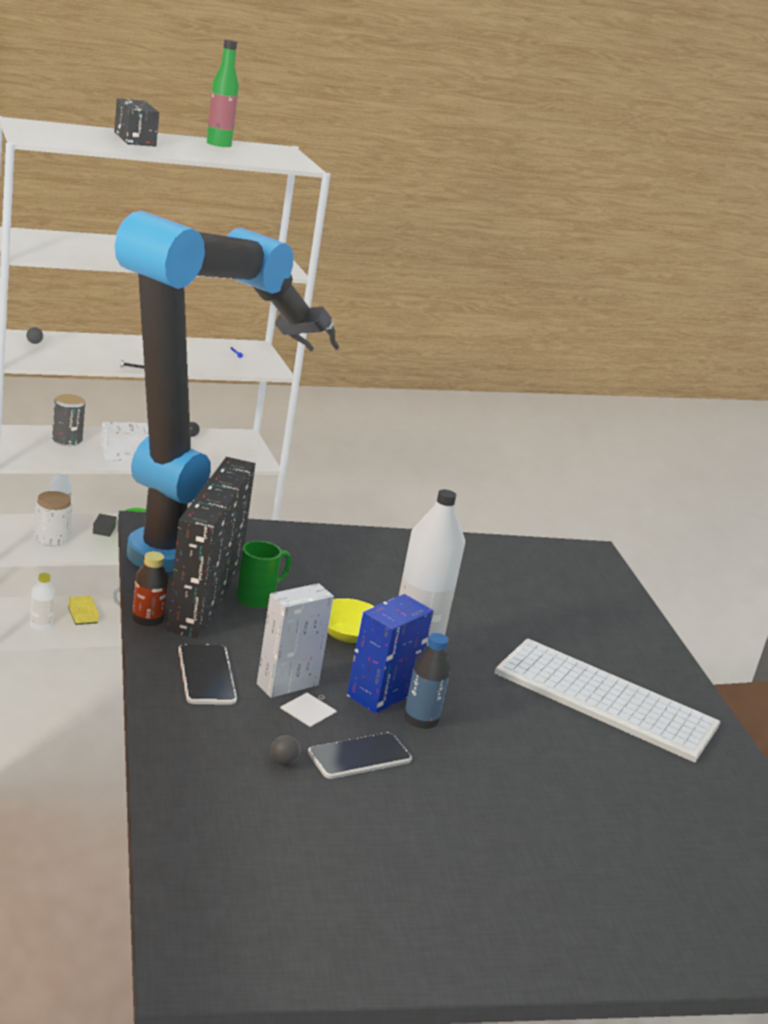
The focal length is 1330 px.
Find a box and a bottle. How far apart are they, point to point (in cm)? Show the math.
Box: at (388, 651), depth ~ 202.8 cm
Bottle: at (150, 591), depth ~ 216.6 cm
Difference in the image plane ~ 39.6 cm
Depth difference = 216.6 - 202.8 = 13.8 cm
Straight-line distance = sqrt(difference in the image plane**2 + depth difference**2) = sqrt(39.6**2 + 13.8**2) = 41.9 cm
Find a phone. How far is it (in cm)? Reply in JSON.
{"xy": [359, 755], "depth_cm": 196.1}
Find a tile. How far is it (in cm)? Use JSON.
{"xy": [308, 709], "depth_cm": 205.5}
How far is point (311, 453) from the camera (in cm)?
471.8
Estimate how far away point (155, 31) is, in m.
4.495
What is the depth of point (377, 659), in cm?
204.6
